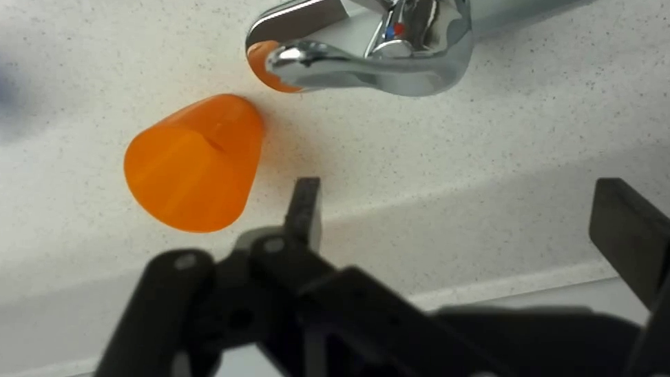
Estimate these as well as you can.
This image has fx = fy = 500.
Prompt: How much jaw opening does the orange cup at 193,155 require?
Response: Something like 3.5 inches.

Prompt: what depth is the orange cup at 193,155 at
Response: Its depth is about 14.1 inches.

